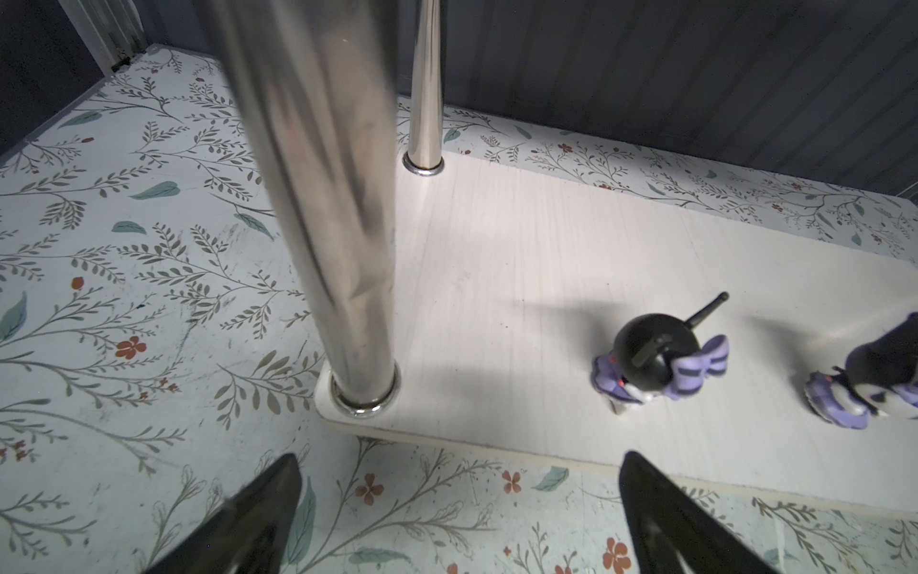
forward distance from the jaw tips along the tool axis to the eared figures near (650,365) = 42 mm
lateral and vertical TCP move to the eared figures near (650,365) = 79 mm right; 2 mm up
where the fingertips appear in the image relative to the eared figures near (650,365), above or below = below
